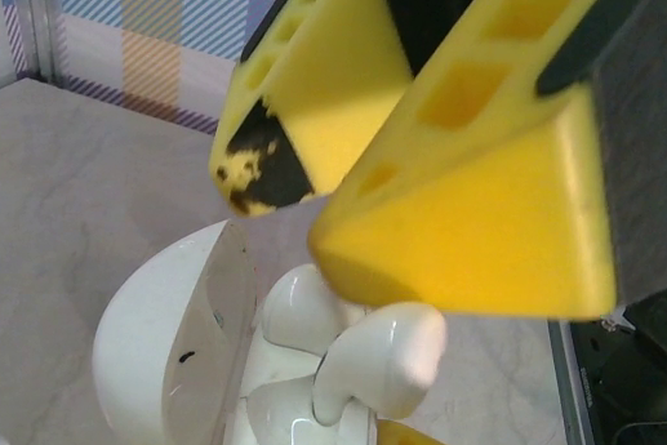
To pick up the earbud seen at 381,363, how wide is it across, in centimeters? 1.7 centimeters
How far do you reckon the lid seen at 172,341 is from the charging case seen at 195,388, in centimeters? 0.9 centimeters
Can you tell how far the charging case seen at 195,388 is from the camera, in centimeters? 7.1 centimeters
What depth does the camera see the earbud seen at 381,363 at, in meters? 0.063 meters
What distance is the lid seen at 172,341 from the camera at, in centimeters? 6.7 centimeters
